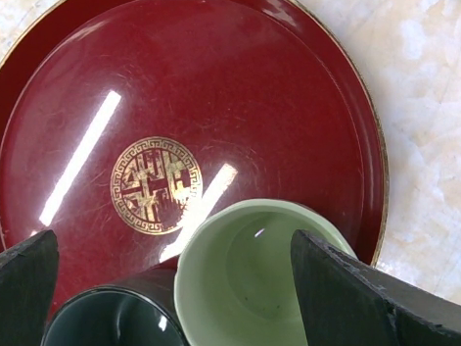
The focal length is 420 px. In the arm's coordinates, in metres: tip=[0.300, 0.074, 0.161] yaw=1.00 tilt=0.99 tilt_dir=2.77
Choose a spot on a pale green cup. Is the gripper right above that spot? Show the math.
Pale green cup: at (254, 287)
Where the gripper would land: (212, 235)
Error right in the picture ≈ 0.012 m
Error up in the picture ≈ -0.036 m
Picture right, in the arm's axes = (cos(yaw), sin(yaw)) = (cos(1.00), sin(1.00)) = (0.540, 0.841)
Picture up, in the arm's axes = (-sin(yaw), cos(yaw)) = (-0.841, 0.540)
Move = error right * picture right + error up * picture up = 0.012 * (0.540, 0.841) + (-0.036) * (-0.841, 0.540) = (0.037, -0.009) m
New position = tip + move = (0.300, 0.074) + (0.037, -0.009) = (0.337, 0.065) m
Distance to move = sqrt(0.037^2 + (-0.009)^2) = 0.038 m
Lined up (within 0.02 m)? 0.038 >= 0.02, so no
